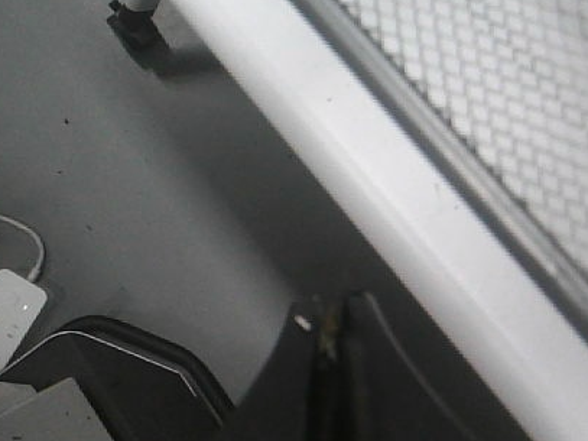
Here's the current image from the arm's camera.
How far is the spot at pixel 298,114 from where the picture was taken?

8.1 inches

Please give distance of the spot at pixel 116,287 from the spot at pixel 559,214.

34.0 inches

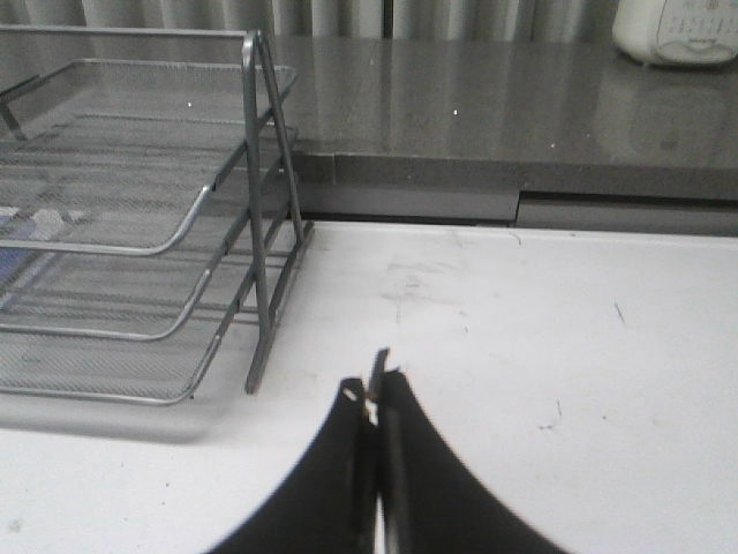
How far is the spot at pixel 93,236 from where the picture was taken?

15.6 inches

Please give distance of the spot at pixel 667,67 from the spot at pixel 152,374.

38.3 inches

